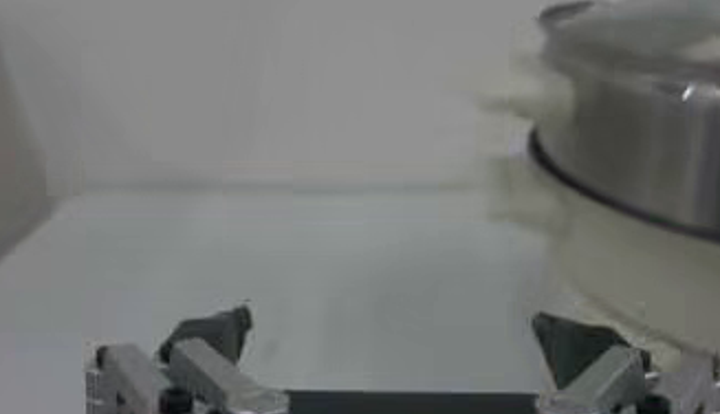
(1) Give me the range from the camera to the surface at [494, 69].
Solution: 0.717 m
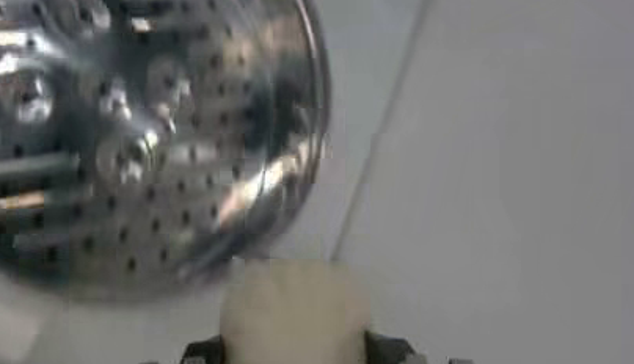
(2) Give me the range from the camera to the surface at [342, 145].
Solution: 0.691 m
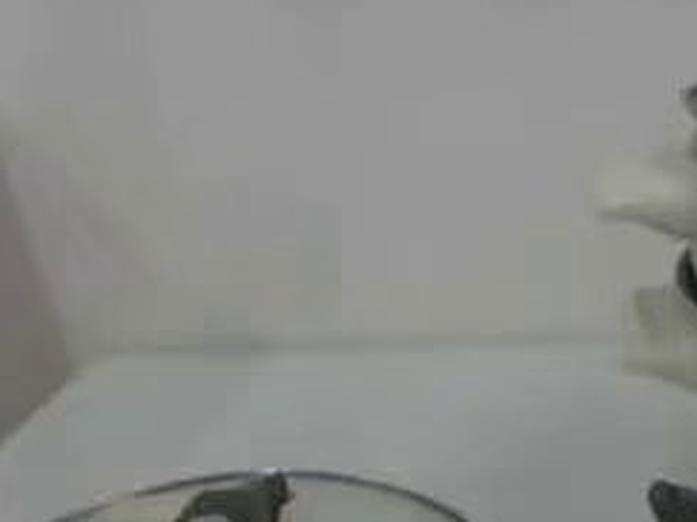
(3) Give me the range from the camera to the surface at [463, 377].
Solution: 0.682 m
